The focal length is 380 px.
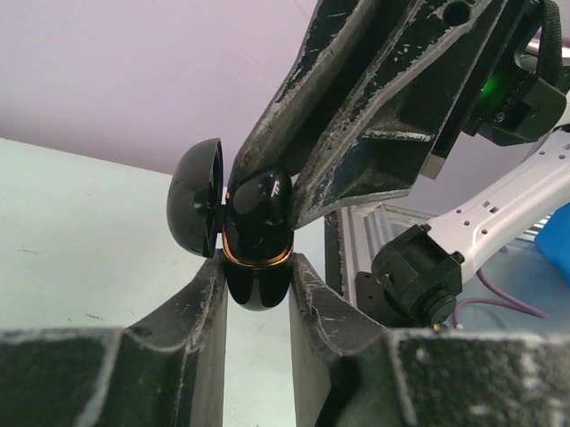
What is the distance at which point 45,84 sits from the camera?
0.64m

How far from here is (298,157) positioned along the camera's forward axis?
11.9cm

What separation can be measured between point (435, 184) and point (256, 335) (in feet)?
1.50

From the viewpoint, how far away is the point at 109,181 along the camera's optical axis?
618 millimetres

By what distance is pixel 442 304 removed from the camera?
0.39 meters

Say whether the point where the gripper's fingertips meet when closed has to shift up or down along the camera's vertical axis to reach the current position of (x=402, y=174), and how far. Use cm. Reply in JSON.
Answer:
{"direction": "up", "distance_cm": 3.3}

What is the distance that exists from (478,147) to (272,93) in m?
0.36

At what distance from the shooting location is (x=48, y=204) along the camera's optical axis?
541 mm

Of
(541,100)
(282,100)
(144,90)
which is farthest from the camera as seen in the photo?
(144,90)

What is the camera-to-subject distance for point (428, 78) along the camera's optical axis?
134 mm

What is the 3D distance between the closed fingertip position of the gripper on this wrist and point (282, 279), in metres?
0.03

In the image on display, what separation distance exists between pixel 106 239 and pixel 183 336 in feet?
1.62

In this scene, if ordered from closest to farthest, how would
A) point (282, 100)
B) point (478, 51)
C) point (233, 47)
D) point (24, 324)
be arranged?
1. point (282, 100)
2. point (478, 51)
3. point (24, 324)
4. point (233, 47)

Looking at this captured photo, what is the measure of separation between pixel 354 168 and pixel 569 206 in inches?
28.50

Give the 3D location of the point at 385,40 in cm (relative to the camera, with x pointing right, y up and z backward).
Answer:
(3.1, 5.3, -11.9)

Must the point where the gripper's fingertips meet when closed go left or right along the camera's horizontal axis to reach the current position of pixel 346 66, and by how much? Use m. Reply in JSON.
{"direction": "right", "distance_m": 0.028}

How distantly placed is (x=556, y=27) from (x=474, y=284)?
0.47 m

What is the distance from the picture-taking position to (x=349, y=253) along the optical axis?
23.84 inches

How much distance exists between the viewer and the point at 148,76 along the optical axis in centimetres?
62.5

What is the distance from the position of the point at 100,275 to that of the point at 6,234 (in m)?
0.14

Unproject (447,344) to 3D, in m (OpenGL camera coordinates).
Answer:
(0.014, -0.012, -0.034)

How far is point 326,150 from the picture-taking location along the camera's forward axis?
101mm

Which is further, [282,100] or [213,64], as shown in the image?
[213,64]

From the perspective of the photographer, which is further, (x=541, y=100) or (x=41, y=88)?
(x=41, y=88)

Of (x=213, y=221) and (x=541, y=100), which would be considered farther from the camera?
(x=541, y=100)

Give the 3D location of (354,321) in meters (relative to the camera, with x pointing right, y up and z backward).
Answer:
(0.015, -0.023, -0.084)

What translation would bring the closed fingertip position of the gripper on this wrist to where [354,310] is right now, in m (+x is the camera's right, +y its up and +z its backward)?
(0.025, -0.005, 0.057)
